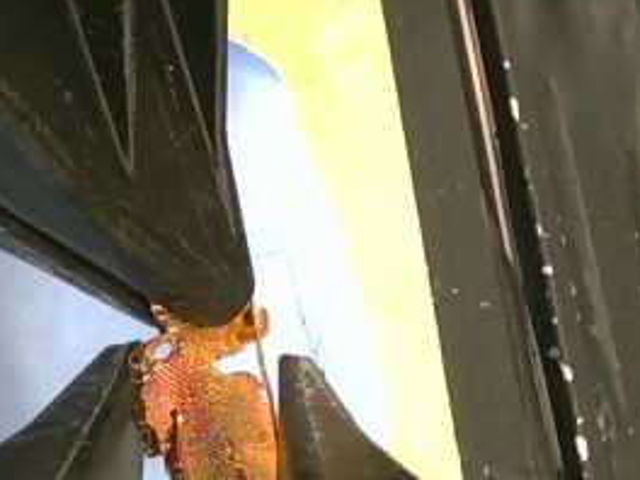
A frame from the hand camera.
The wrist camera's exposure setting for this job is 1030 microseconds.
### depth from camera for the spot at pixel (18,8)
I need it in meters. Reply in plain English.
From the viewpoint of this photo, the spot at pixel (18,8) is 0.109 m away.

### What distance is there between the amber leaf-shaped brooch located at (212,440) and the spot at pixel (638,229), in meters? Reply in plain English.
The direct distance between the amber leaf-shaped brooch located at (212,440) and the spot at pixel (638,229) works out to 0.232 m.

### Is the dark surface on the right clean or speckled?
It is speckled with small light flecks.

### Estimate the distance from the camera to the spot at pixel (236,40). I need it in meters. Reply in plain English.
The spot at pixel (236,40) is at a depth of 0.299 m.

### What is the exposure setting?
The exposure setting is 1030 microseconds.

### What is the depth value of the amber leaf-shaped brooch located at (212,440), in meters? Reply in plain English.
From the lens, the amber leaf-shaped brooch located at (212,440) is about 0.138 m away.

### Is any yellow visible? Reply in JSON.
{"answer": "yes"}

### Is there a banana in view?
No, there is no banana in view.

